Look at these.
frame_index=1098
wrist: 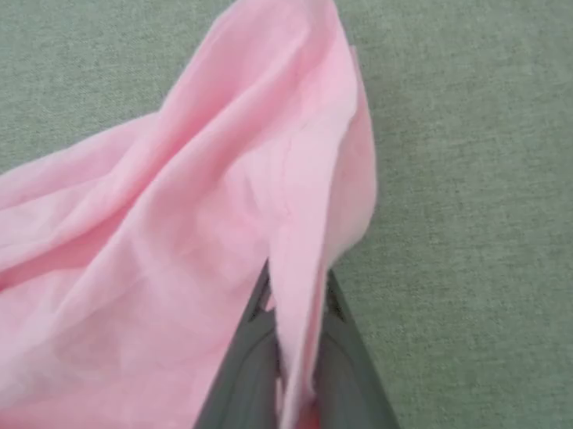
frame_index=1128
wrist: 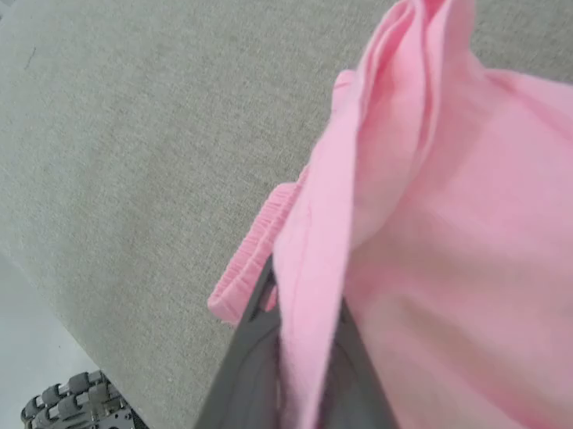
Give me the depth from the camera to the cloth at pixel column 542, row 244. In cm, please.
13.7 cm.

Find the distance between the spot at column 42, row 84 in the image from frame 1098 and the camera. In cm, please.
18.0 cm.

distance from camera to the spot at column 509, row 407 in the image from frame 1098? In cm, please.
11.3 cm.

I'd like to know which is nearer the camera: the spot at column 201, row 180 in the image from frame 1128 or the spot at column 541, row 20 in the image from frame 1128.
The spot at column 541, row 20 in the image from frame 1128.

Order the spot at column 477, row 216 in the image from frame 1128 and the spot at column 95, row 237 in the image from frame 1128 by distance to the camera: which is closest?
The spot at column 477, row 216 in the image from frame 1128.

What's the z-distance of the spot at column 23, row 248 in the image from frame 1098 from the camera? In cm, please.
14.3 cm.

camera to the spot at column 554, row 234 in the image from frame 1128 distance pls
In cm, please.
13.4 cm.

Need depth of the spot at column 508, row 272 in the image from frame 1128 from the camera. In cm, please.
14.0 cm.

